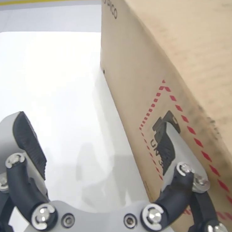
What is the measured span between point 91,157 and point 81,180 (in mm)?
36

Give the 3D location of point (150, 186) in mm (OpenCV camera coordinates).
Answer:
(43, 89, 192)

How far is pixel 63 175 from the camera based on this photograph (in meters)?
0.205

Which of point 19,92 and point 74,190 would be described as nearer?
point 74,190

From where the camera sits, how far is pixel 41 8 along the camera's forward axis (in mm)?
1558

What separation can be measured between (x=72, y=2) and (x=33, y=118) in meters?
2.007

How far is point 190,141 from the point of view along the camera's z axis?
0.105m

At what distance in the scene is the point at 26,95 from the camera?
26.4 cm

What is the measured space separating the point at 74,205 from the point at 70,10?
76.88 inches

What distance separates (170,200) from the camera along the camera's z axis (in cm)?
7.2

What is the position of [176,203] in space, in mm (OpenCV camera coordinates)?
(28, 41, 72)

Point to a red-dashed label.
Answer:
[210, 166]

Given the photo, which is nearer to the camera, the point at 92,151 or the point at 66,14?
the point at 92,151

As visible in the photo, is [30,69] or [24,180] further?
[30,69]

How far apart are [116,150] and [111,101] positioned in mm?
95

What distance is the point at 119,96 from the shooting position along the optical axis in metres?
0.237

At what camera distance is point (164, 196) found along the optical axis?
0.074 m

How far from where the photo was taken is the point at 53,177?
0.663 feet
